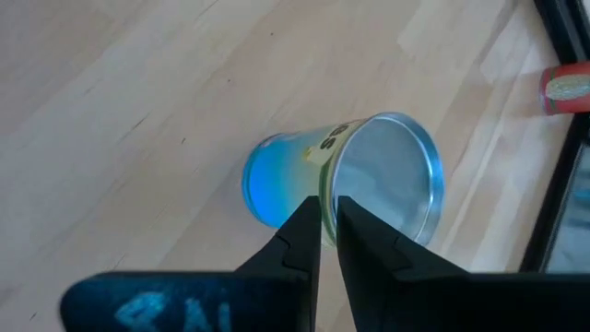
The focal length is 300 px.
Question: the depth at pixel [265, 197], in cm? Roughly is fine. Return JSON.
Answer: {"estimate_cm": 17}

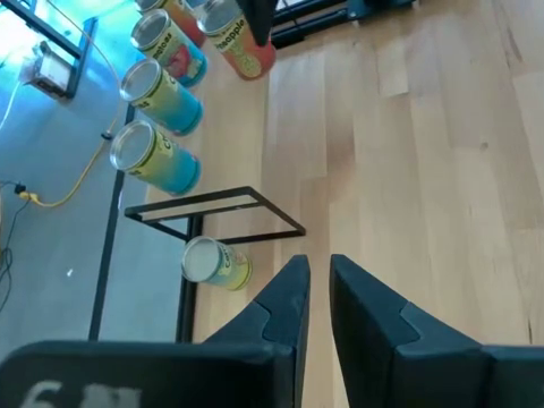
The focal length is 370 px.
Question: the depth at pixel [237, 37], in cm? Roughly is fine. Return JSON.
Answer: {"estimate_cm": 49}

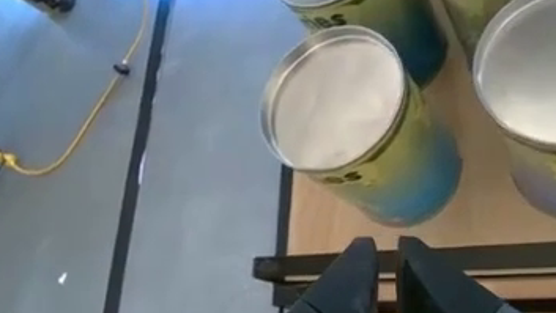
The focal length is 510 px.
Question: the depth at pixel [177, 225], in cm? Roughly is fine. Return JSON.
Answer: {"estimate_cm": 173}

